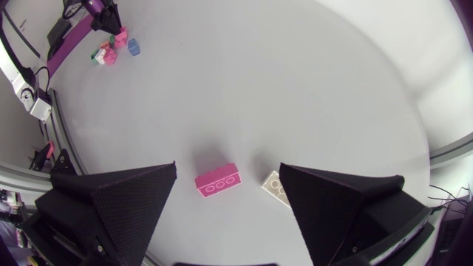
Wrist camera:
The estimated depth of the long red brick from the camera is 223 millimeters.
In real life, the long red brick is about 61 millimeters long.
